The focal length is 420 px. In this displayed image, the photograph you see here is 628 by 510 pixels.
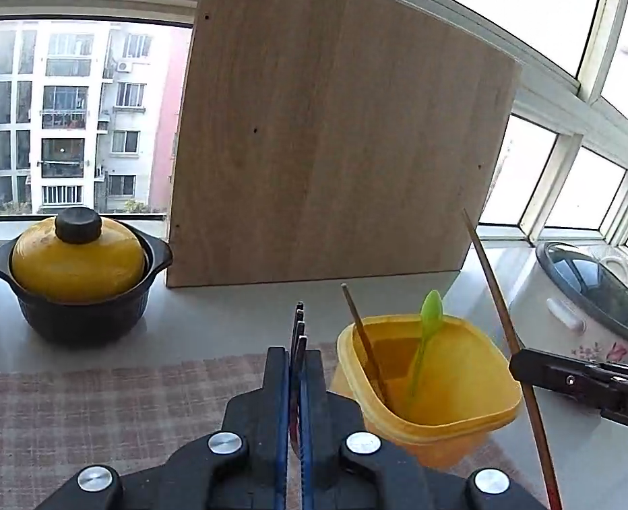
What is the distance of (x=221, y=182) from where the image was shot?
475mm

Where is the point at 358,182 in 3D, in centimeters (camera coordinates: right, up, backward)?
(6.2, 10.0, -56.8)

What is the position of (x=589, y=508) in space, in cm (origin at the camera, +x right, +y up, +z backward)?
(33.4, -29.9, -34.3)

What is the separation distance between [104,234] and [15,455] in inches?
9.23

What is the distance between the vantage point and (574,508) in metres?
0.34

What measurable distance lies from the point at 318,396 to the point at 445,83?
58.3cm

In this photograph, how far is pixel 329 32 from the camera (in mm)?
447

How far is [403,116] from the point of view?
1.813ft

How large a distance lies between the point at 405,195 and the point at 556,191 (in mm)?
634

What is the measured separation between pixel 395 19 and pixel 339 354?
43.3 centimetres

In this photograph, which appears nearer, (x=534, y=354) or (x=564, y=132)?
(x=534, y=354)

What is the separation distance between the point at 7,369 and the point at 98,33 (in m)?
0.41

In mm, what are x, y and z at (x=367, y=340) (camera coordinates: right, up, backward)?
(41, -65, -313)

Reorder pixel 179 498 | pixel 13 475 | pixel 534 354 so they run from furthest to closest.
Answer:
1. pixel 13 475
2. pixel 534 354
3. pixel 179 498

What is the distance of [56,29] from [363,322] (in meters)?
0.49

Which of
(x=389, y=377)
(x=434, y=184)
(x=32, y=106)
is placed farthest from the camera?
(x=434, y=184)

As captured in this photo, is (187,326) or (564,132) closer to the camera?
(187,326)

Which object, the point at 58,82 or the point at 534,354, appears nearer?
the point at 534,354

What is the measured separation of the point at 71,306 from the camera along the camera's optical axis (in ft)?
1.06

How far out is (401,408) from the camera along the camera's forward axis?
14.44 inches

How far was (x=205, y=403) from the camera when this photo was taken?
0.37 m

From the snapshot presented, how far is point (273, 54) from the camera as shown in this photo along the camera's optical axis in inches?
16.97

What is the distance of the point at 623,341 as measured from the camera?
42.9cm
